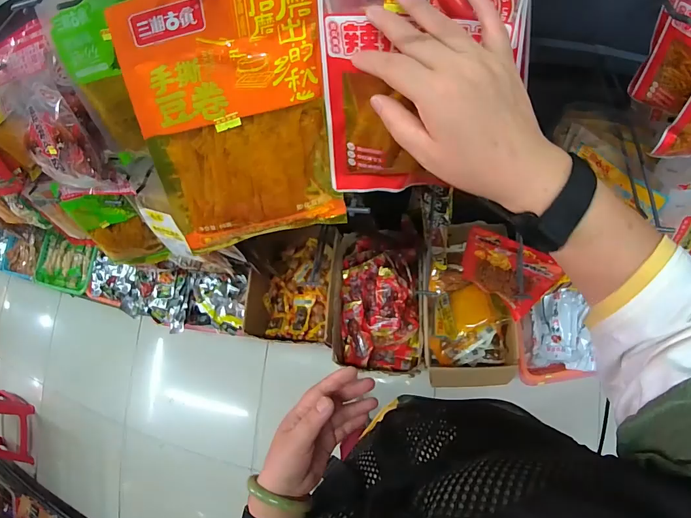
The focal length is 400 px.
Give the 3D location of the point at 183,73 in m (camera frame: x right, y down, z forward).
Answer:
(-0.132, -0.140, 0.275)

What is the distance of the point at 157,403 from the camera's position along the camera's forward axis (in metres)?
4.52

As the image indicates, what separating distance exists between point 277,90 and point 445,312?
93.5 cm

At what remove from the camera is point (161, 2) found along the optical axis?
231 millimetres

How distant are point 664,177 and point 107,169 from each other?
804mm

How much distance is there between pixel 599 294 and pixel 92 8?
48.2 centimetres

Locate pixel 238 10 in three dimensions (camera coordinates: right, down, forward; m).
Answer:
(-0.086, -0.182, 0.252)

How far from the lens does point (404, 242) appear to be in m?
1.12

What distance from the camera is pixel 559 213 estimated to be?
0.22 m

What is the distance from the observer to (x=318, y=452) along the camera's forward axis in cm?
39.6

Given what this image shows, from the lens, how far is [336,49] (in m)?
0.28

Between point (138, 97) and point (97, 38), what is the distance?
0.338 feet

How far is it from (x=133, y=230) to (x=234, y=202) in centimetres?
45.7

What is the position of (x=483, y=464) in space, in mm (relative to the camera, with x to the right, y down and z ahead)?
(88, 143, 237)

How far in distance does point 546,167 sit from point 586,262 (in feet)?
0.23

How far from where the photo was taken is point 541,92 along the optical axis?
582 mm

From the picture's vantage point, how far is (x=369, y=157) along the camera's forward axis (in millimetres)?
359

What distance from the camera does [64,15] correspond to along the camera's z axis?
26.0 centimetres
